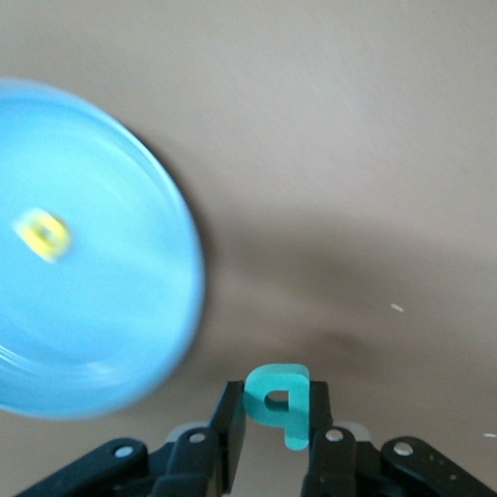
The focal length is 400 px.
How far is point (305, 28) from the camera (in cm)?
22.5
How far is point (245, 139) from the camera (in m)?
0.238
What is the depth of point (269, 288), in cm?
25.5
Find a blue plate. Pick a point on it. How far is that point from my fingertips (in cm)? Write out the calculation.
Where the fingertips would meet: pixel (275, 404), depth ~ 16.4 cm
Blue plate: pixel (86, 268), depth ~ 25.1 cm
Ahead = object depth - fingertip depth = 25.1 - 16.4 = 8.7 cm
Right of the fingertips ~ -12.4 cm
Down from the fingertips ~ -5.2 cm
Straight-line distance = sqrt(ahead**2 + right**2 + down**2) = sqrt(8.7**2 + (-12.4)**2 + (-5.2)**2) = 16.0 cm
